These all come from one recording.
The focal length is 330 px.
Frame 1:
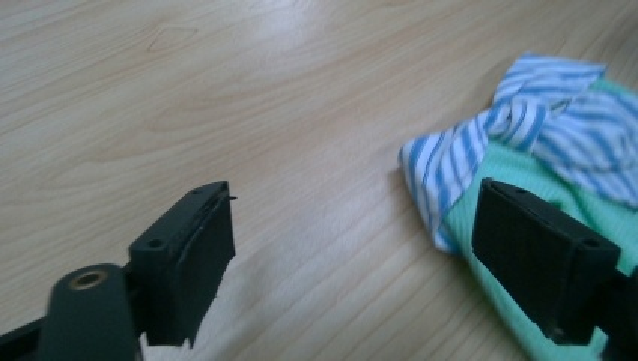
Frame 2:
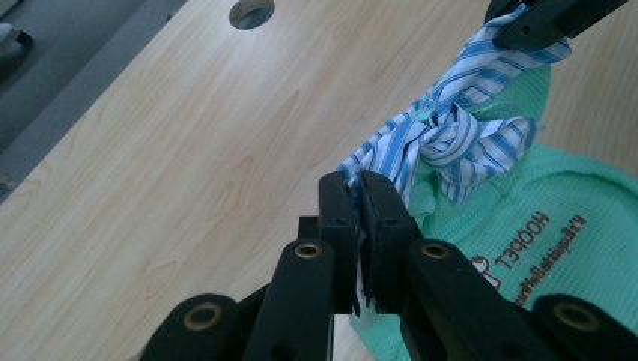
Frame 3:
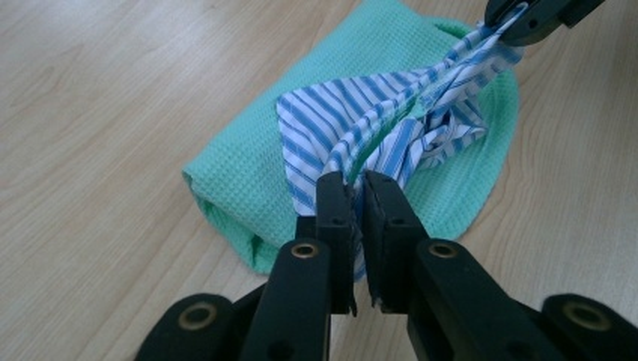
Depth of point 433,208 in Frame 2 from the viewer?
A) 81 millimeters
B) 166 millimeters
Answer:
B
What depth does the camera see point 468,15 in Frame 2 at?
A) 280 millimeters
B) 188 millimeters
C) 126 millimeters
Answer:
A
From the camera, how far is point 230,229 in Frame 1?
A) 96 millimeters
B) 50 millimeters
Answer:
A
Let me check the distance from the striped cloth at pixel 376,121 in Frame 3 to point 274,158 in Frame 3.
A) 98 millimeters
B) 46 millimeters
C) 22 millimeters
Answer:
B
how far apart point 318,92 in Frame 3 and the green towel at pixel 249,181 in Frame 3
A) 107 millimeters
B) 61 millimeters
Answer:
B
